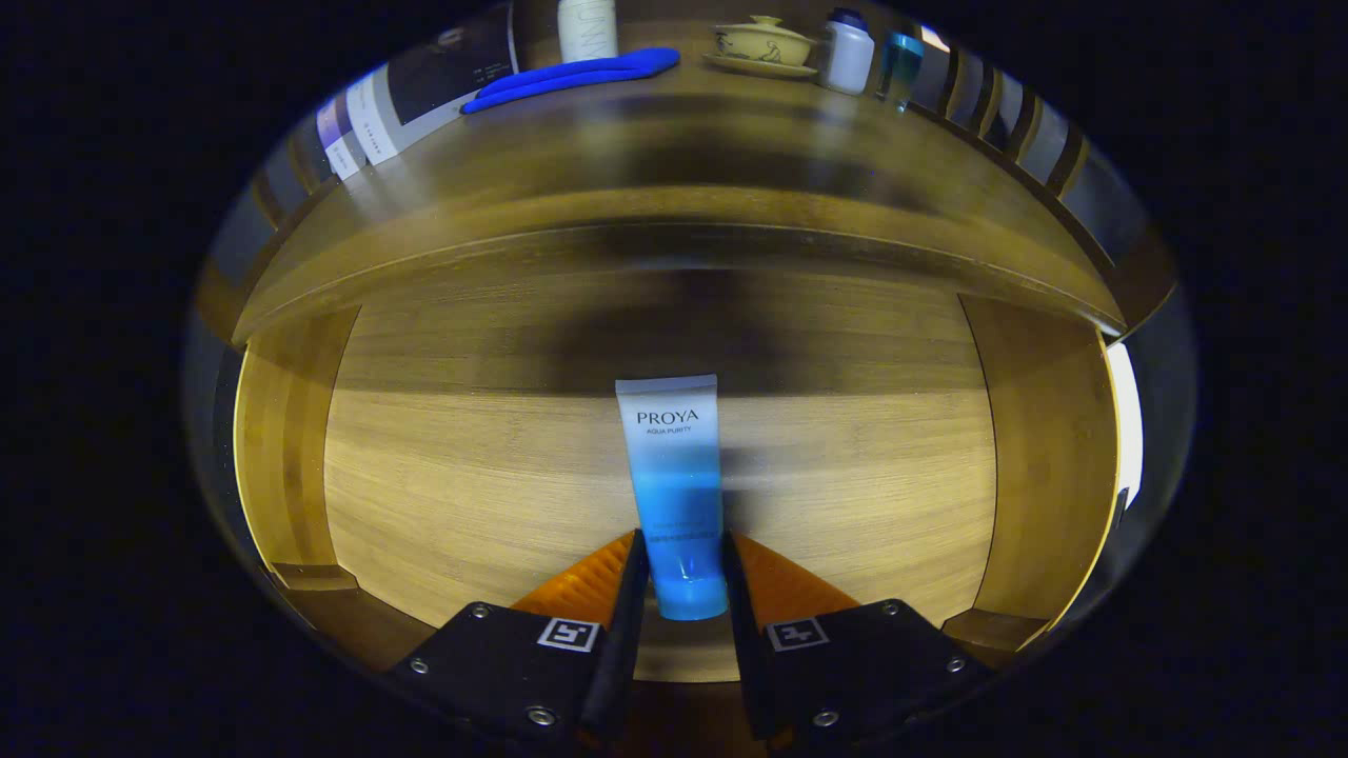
Prompt: Guess how far the blue-and-white plastic squeeze tube is from the lens.
[1] 20.5 centimetres [2] 11.5 centimetres
Response: 2

Prompt: Looking at the blue-and-white plastic squeeze tube, how wide is it?
[1] 9.5 centimetres [2] 4.4 centimetres [3] 3.0 centimetres [4] 6.5 centimetres
Response: 3

